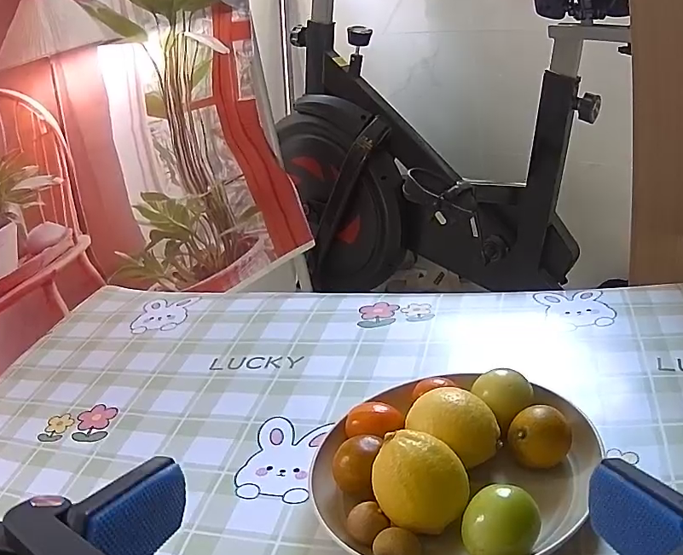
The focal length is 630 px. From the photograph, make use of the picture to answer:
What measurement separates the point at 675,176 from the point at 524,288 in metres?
0.603

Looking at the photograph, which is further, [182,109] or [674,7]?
[182,109]

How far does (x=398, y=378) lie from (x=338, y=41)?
3.401 feet

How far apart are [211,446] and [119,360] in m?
0.198

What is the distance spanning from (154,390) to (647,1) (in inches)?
24.92

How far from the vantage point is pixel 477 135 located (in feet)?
4.896

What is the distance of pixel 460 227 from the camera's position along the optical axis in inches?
50.83

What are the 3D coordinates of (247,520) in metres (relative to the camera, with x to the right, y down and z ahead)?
(-0.065, 0.162, 0.403)

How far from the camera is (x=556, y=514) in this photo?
35.0cm

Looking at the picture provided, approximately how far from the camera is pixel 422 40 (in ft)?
4.793

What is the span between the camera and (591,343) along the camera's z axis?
20.40 inches

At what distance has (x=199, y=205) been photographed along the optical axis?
4.275 feet

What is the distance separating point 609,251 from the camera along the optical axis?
1388 millimetres

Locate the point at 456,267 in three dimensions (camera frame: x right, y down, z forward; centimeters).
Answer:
(24.7, -2.3, 135.8)

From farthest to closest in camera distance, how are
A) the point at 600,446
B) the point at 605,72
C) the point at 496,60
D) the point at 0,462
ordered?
1. the point at 496,60
2. the point at 605,72
3. the point at 0,462
4. the point at 600,446

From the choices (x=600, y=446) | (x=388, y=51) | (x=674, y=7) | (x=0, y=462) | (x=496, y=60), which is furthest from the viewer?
(x=388, y=51)

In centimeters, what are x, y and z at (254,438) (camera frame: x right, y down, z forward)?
(-6.9, 12.4, 48.2)

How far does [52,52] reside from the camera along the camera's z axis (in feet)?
3.179

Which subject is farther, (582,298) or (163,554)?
(582,298)

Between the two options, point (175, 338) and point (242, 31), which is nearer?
point (175, 338)

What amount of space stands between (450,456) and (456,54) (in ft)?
4.153

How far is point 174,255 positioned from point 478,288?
67.9 cm

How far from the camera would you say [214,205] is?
4.347 ft
